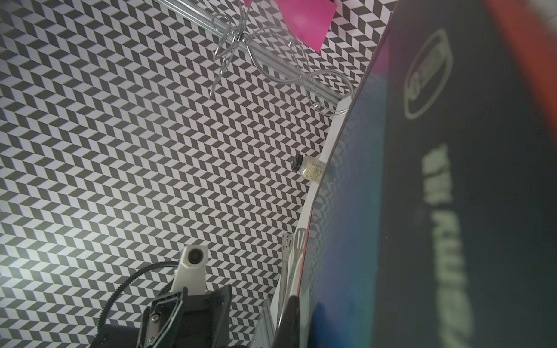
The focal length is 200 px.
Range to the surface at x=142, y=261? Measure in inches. 25.1 in
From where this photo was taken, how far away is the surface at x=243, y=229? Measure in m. 0.713 m
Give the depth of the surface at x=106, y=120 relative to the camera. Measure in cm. 58.6 cm
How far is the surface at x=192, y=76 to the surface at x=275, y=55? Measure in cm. 26.0 cm
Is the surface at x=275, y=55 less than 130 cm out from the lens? yep
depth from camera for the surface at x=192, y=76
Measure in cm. 63.5 cm
